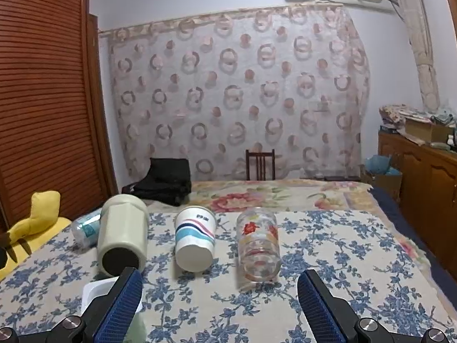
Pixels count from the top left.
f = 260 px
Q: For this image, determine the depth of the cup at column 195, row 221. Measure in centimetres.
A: 36.7 cm
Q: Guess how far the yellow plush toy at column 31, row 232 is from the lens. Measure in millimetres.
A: 639 mm
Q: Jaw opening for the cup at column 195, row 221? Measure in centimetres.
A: 5.4 cm
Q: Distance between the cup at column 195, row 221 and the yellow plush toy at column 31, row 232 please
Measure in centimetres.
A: 62.0 cm
